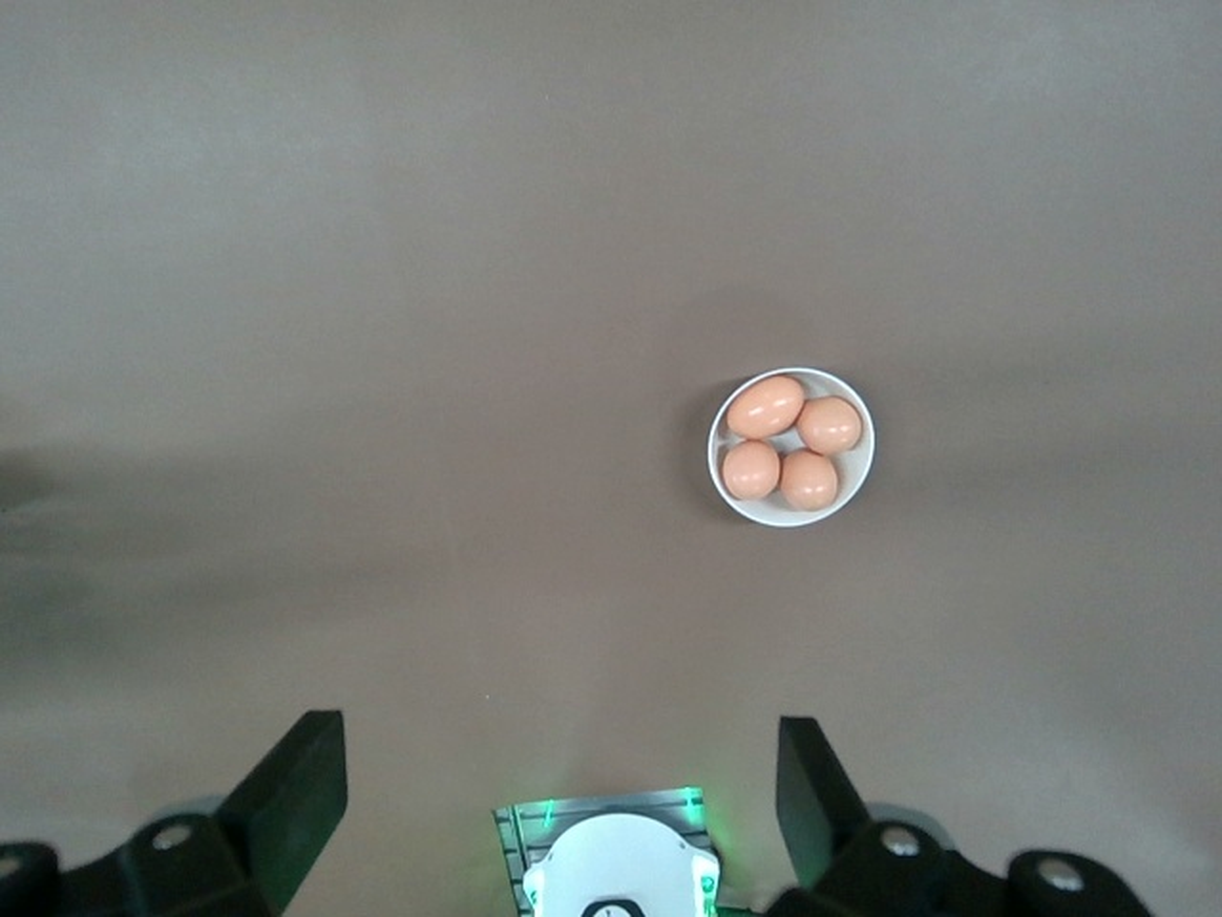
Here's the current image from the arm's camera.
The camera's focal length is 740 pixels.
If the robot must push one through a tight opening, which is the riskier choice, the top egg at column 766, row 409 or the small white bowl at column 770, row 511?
the small white bowl

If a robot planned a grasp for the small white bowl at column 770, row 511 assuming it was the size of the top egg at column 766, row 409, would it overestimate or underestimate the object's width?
underestimate

